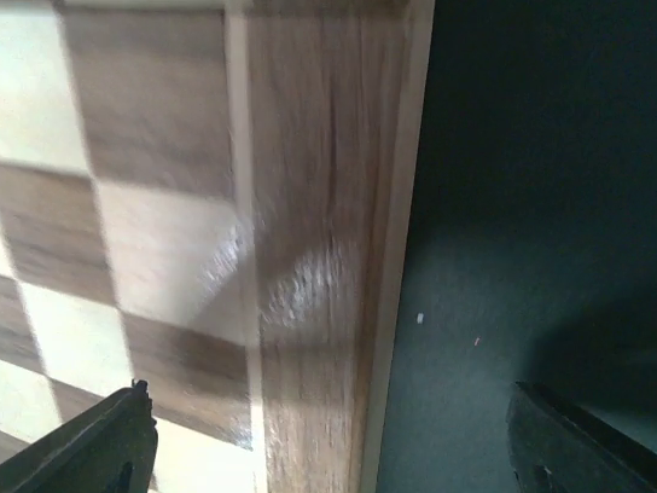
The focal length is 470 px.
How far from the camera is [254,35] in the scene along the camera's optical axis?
0.219ft

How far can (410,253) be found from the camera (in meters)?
0.097

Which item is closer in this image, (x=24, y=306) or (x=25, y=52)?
(x=25, y=52)

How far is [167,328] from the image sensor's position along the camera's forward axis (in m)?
0.101

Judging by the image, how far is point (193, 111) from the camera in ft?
0.246

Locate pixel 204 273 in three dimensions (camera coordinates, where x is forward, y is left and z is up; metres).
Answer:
(0.090, 0.024, -0.005)

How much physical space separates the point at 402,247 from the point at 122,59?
6.0 cm

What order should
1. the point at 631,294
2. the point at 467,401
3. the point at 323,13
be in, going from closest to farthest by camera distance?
the point at 323,13
the point at 631,294
the point at 467,401

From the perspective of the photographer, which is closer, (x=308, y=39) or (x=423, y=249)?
(x=308, y=39)

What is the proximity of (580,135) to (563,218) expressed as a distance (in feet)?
0.048

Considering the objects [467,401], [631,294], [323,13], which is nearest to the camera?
[323,13]

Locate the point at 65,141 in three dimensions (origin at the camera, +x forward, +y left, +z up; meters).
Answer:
(0.085, 0.048, 0.019)

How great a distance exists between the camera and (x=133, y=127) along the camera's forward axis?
79mm

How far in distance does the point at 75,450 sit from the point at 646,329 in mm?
98

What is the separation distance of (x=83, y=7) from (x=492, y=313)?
0.091 metres

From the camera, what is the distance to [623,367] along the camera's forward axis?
0.302 feet

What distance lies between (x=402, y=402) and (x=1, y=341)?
4.28 inches

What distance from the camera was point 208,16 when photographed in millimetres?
67

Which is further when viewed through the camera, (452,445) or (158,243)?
(452,445)

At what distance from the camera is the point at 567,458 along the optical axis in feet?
0.237

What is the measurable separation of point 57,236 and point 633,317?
0.376 ft

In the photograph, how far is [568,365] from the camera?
3.78 inches

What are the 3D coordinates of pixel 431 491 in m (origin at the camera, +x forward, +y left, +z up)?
(0.124, -0.027, -0.064)
